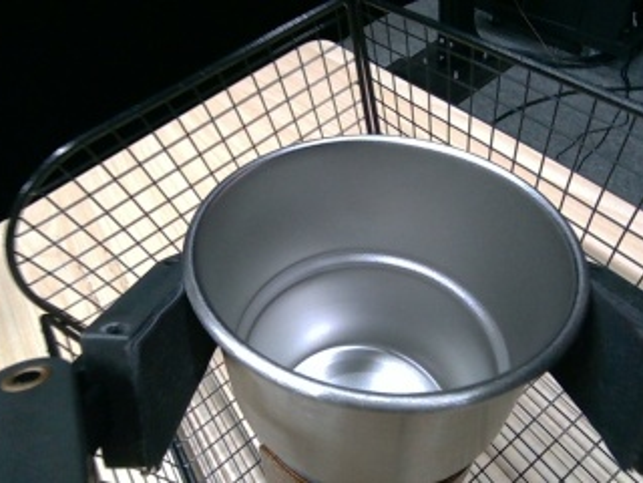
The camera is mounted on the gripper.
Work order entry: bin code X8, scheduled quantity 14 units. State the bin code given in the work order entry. The bin code is X8.
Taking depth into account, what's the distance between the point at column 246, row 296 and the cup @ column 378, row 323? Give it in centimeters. 4.6
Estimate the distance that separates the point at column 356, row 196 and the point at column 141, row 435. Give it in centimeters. 7.6
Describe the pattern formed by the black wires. The black wires cross each other to form a grid of small openings.
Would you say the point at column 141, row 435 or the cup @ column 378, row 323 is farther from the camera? cup @ column 378, row 323
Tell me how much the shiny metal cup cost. I can't tell what the cup cost from the photo.
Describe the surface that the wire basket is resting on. The basket is resting on a light surface with a wood-grain look.
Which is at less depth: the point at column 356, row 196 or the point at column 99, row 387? point at column 99, row 387
